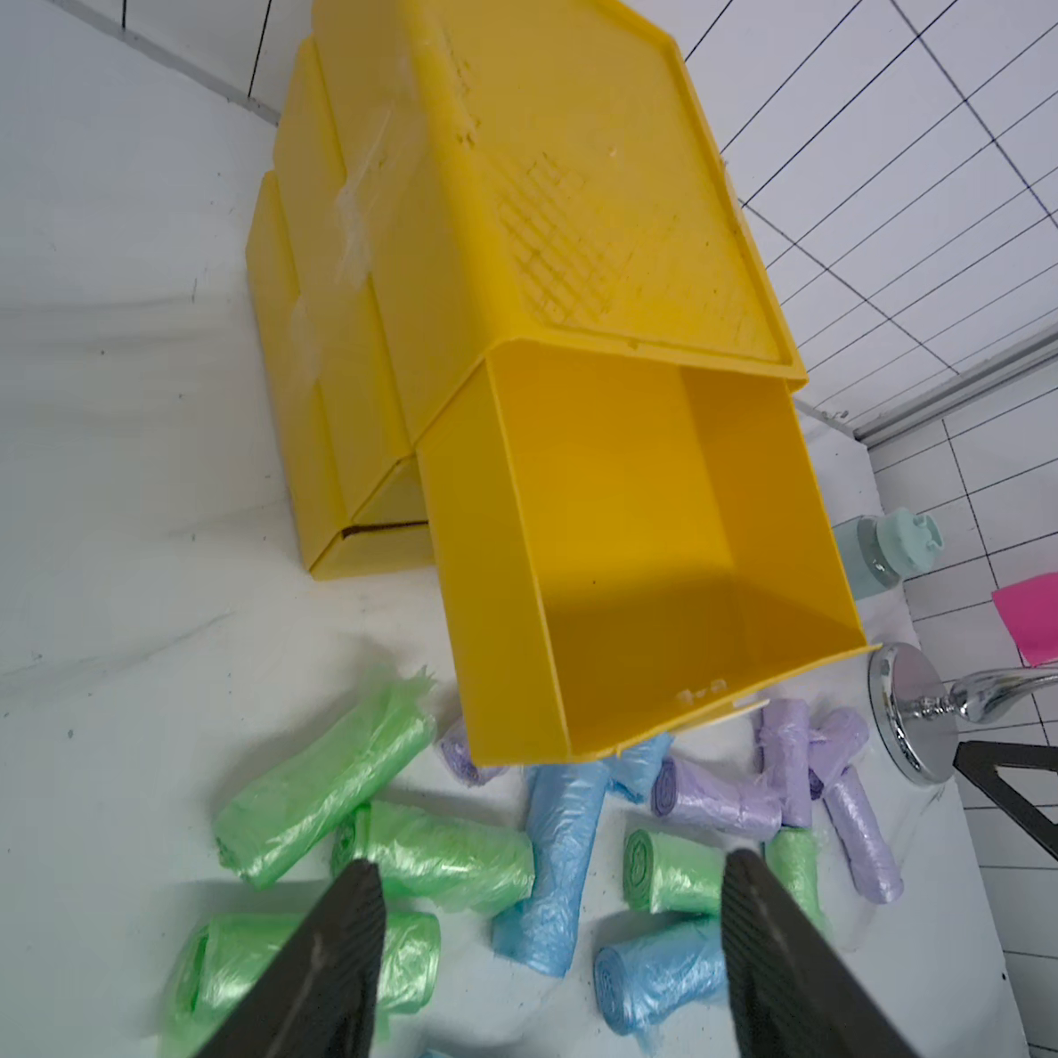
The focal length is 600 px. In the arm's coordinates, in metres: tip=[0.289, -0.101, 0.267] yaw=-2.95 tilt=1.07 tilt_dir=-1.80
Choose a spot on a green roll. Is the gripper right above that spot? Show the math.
Green roll: at (453, 862)
Spot straight below the gripper: (221, 862)
Offset right in the image ≈ 0.106 m
Offset up in the image ≈ -0.001 m
Image right, in the arm's axes = (cos(yaw), sin(yaw)) = (cos(-2.95), sin(-2.95)) = (-0.982, -0.190)
Image up, in the arm's axes = (-sin(yaw), cos(yaw)) = (0.190, -0.982)
Move = offset right · image right + offset up · image up = 0.106 · (-0.982, -0.190) + (-0.001) · (0.190, -0.982) = (-0.104, -0.019) m
Goal = tip + move = (0.289, -0.101) + (-0.104, -0.019) = (0.185, -0.120) m
Length of the move = √((-0.104)² + (-0.019)²) = 0.106 m
Lined up (within 0.02 m)? 0.106 ≥ 0.02, so no
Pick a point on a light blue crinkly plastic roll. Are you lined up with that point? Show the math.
Light blue crinkly plastic roll: at (644, 766)
Spot straight below the gripper: (221, 862)
Offset right in the image ≈ 0.244 m
Offset up in the image ≈ 0.051 m
Image right, in the arm's axes = (cos(yaw), sin(yaw)) = (cos(-2.95), sin(-2.95)) = (-0.982, -0.190)
Image up, in the arm's axes = (-sin(yaw), cos(yaw)) = (0.190, -0.982)
Move = offset right · image right + offset up · image up = 0.244 · (-0.982, -0.190) + 0.051 · (0.190, -0.982) = (-0.230, -0.096) m
Goal = tip + move = (0.289, -0.101) + (-0.230, -0.096) = (0.059, -0.197) m
Length of the move = √((-0.230)² + (-0.096)²) = 0.249 m
Lined up (within 0.02 m)? 0.249 ≥ 0.02, so no
